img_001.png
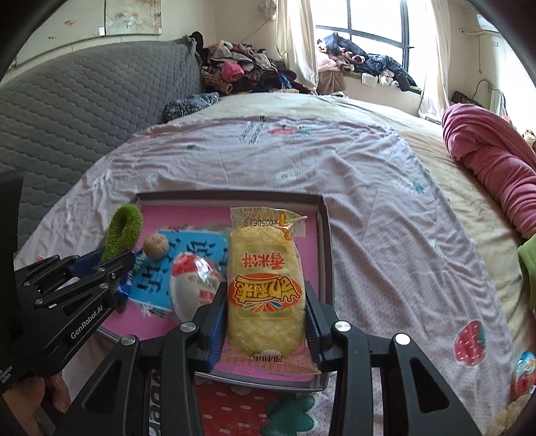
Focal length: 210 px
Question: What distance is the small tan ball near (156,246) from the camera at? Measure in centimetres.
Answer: ~21.0 centimetres

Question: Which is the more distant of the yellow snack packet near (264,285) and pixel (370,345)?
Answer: The yellow snack packet near (264,285)

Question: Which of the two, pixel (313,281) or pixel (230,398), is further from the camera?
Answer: Pixel (313,281)

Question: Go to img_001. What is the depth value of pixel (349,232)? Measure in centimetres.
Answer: ~23.0 centimetres

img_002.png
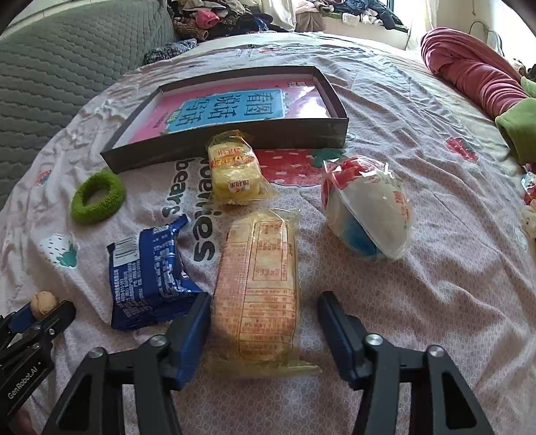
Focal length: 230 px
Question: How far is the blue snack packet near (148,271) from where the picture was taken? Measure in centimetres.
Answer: ~11.7 centimetres

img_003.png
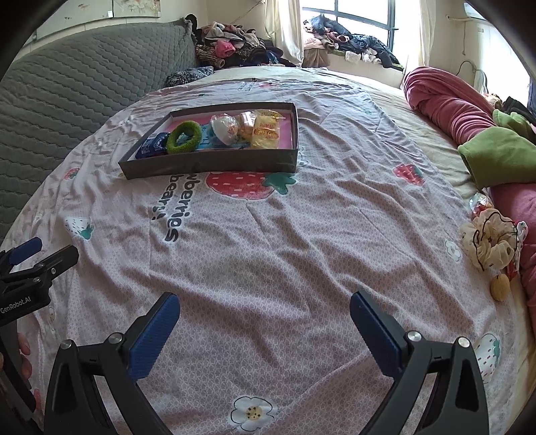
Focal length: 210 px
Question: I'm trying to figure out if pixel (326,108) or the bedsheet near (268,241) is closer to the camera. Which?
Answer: The bedsheet near (268,241)

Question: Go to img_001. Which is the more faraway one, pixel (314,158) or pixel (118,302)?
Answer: Pixel (314,158)

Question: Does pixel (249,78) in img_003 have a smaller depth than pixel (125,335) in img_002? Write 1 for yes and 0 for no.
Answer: 0

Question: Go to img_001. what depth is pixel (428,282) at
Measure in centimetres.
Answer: ~17.6 centimetres

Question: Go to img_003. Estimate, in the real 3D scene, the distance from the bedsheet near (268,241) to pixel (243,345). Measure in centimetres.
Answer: ~8.8 centimetres

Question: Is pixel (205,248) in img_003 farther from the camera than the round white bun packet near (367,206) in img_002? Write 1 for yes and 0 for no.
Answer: 1

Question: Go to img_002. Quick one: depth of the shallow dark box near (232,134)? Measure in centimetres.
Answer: ~20.3 centimetres

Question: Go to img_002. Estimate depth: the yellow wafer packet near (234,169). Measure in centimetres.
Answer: ~16.8 centimetres

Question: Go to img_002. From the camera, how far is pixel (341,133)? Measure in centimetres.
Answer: ~21.0 centimetres

